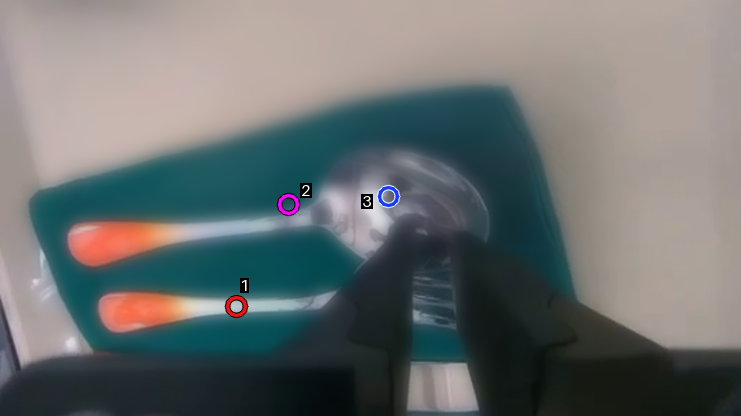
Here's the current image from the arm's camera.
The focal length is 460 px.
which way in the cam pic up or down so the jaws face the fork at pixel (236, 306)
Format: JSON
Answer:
{"estimate": "down"}
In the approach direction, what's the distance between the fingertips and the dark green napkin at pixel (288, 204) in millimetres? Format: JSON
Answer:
{"estimate_mm": 60}
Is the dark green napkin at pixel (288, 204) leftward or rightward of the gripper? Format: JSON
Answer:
{"estimate": "left"}
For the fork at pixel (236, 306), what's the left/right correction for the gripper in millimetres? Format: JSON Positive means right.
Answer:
{"right_mm": -73}
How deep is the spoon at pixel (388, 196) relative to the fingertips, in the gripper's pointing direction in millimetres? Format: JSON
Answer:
{"estimate_mm": 40}
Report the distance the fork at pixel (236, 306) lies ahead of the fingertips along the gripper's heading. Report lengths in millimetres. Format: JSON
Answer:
{"estimate_mm": 65}
